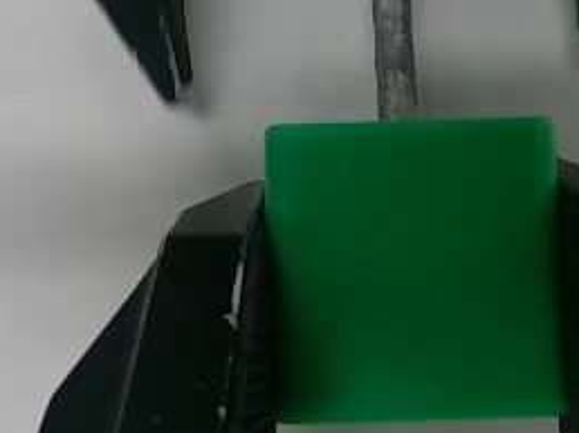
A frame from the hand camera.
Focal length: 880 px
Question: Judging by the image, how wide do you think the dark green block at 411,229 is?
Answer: 2.6 cm.

